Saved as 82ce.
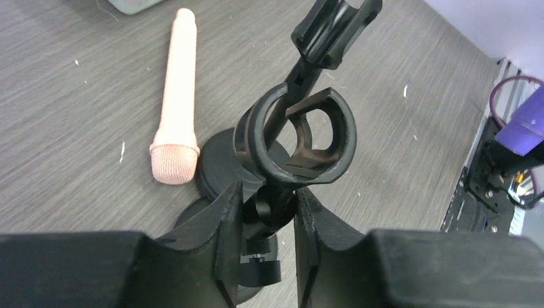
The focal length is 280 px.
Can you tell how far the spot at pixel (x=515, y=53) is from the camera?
Approximately 61.5 cm.

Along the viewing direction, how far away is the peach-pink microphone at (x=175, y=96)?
30.2 cm or so.

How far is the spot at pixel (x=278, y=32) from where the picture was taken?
The depth is 43.3 cm.

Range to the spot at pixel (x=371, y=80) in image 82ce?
About 46.2 cm.

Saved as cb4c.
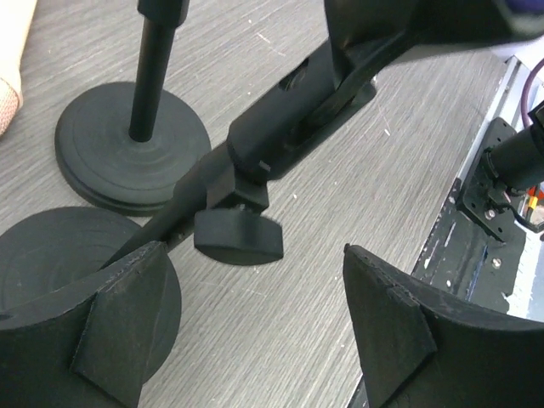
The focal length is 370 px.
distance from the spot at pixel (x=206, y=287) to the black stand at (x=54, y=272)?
Just about 9.7 cm.

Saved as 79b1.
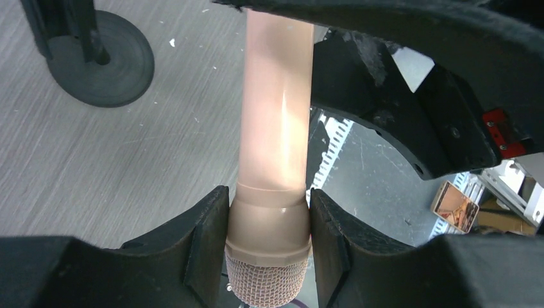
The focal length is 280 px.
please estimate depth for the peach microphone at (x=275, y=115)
Somewhere near 12.3 cm.

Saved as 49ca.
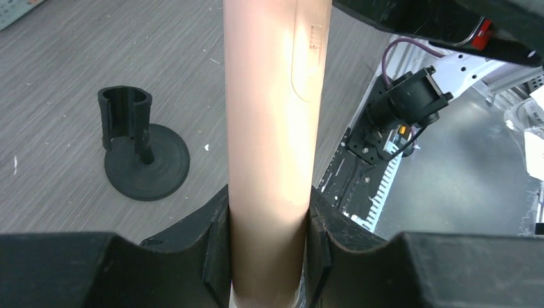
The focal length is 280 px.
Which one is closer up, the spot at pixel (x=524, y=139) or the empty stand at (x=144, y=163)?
The empty stand at (x=144, y=163) is the nearer one.

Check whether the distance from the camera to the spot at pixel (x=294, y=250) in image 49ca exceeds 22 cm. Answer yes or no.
No.

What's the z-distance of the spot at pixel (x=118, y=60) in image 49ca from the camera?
Roughly 42.1 cm.

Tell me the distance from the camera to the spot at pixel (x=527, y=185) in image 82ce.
Roughly 48.5 cm from the viewpoint.

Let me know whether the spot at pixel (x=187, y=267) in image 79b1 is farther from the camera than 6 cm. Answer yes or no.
Yes.

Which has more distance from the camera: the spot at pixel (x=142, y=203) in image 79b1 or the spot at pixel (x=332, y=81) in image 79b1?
It's the spot at pixel (x=142, y=203) in image 79b1.

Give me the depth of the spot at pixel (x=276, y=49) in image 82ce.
42.0 cm from the camera.

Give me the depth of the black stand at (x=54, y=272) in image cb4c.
Estimated at 20.8 cm.

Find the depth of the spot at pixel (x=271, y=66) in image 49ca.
8.0 cm or so.

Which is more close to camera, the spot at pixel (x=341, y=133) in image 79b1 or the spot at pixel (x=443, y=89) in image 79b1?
The closer one is the spot at pixel (x=443, y=89) in image 79b1.

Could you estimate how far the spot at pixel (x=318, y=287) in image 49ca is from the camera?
I'd estimate 8.4 cm.

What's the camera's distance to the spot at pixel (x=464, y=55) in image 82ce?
The depth is 58.5 cm.

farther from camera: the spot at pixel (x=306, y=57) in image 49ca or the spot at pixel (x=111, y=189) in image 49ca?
That would be the spot at pixel (x=111, y=189) in image 49ca.

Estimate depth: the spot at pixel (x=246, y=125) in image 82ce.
About 10.6 cm from the camera.

